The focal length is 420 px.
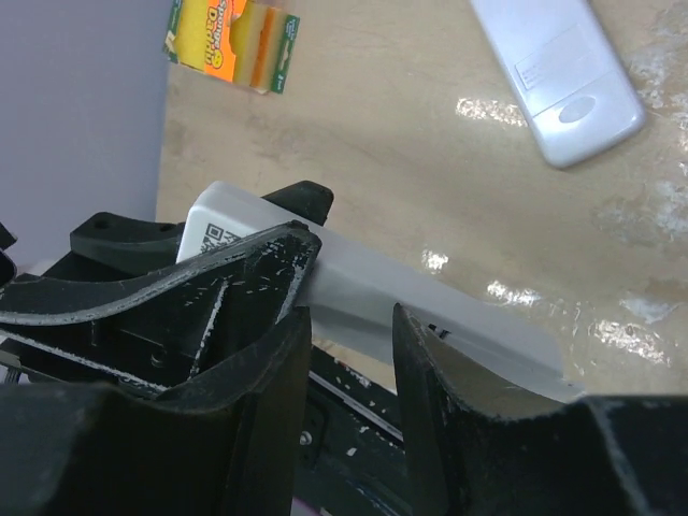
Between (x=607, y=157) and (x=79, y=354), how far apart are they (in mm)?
282

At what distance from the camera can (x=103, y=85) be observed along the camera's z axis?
1.633ft

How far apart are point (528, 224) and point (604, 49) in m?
0.105

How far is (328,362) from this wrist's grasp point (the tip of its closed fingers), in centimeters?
27.1

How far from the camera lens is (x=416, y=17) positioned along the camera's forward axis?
31.0 centimetres

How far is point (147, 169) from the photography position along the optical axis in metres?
0.570

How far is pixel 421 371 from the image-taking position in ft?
0.289

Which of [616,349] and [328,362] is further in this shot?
[328,362]

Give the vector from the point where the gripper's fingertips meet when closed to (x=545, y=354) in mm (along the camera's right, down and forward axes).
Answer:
(75, 16, 11)

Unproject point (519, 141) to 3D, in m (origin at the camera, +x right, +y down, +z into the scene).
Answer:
(0.109, -0.080, 0.275)

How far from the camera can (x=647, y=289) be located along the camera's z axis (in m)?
0.240

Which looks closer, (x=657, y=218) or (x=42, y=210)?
(x=657, y=218)

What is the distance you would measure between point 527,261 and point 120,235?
0.780 feet

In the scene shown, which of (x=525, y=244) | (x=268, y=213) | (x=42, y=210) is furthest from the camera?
(x=42, y=210)

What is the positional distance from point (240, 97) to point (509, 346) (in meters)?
0.392

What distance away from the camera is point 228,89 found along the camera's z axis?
0.451 m

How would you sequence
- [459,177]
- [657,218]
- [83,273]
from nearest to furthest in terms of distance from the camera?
[83,273] < [657,218] < [459,177]

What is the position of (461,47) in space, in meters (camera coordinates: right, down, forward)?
(0.076, -0.151, 0.292)

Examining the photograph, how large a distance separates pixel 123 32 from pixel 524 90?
476 millimetres

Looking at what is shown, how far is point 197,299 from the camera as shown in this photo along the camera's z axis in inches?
5.76

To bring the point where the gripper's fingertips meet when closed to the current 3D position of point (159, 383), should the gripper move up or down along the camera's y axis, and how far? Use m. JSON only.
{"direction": "down", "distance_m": 0.026}

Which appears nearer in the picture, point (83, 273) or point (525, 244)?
point (83, 273)

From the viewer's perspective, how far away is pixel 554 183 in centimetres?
26.4

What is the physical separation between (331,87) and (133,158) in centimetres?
32.8

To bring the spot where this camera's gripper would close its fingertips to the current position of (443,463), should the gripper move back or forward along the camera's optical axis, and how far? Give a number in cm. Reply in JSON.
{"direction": "back", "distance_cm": 8.2}

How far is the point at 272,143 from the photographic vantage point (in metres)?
0.416

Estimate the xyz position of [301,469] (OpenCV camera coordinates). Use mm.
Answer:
(-51, 204, 420)
